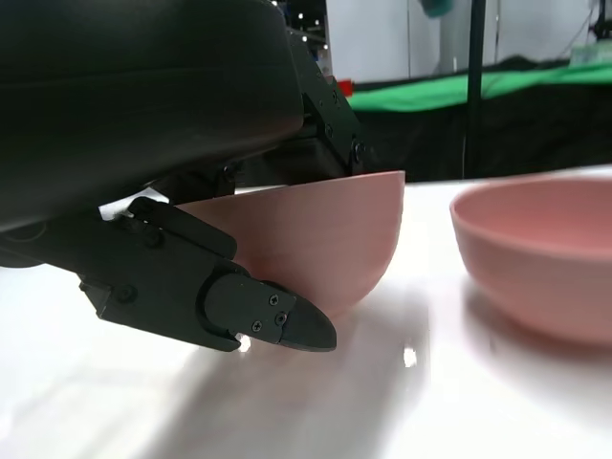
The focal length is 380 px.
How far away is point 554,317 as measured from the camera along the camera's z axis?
0.505 ft

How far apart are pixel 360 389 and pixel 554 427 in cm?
7.1

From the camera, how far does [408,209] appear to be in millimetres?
387

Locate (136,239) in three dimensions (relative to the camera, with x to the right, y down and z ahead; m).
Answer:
(-0.038, 0.002, 0.082)

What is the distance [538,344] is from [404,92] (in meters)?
0.821

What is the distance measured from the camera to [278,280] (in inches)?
5.19

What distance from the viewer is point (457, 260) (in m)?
0.268

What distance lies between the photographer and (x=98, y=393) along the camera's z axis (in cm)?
18.0

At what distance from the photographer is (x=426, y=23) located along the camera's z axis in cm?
184.7

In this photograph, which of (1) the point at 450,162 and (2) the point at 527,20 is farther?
(2) the point at 527,20

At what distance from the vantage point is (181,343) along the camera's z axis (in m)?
0.211

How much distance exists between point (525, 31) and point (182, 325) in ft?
6.767

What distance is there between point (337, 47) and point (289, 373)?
7.992 ft

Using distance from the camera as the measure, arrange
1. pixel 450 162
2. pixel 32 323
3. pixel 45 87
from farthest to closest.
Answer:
pixel 450 162, pixel 32 323, pixel 45 87

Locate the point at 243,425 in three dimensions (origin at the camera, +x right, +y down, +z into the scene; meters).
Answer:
(-0.027, 0.079, 0.152)

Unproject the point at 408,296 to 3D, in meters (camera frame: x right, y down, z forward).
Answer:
(0.059, 0.041, 0.229)

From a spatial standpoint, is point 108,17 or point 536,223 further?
point 536,223

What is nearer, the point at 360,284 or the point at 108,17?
the point at 108,17

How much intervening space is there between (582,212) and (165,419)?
9.39 inches

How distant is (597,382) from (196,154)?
17.6 centimetres

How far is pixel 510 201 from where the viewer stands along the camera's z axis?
215mm

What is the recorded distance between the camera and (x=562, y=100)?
2.350ft

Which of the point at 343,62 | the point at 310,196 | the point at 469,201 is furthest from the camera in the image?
the point at 343,62
